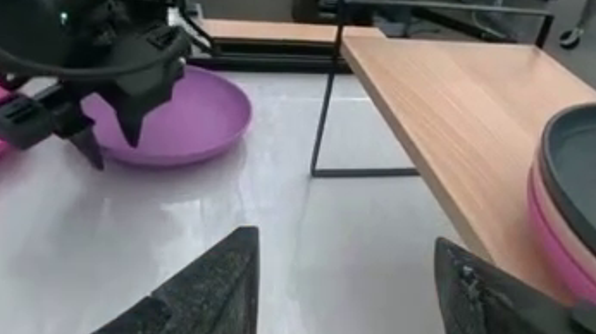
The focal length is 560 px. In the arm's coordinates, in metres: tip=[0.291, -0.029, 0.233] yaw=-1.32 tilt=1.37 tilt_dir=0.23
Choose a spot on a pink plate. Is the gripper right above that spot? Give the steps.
Pink plate: pixel (557, 233)
Where the gripper would land: below the picture
Error right in the picture ≈ 0.116 m
Error up in the picture ≈ 0.100 m
Picture right, in the arm's axes = (cos(yaw), sin(yaw)) = (cos(-1.32), sin(-1.32)) = (0.248, -0.969)
Picture up, in the arm's axes = (-sin(yaw), cos(yaw)) = (0.969, 0.248)
Move = error right × picture right + error up × picture up = 0.116 × (0.248, -0.969) + 0.100 × (0.969, 0.248) = (0.126, -0.088) m
Goal = tip + move = (0.291, -0.029) + (0.126, -0.088) = (0.417, -0.117) m
Distance to move = √(0.126² + (-0.088)²) = 0.154 m
Lined up (within 0.02 m)? 0.154 ≥ 0.02, so no
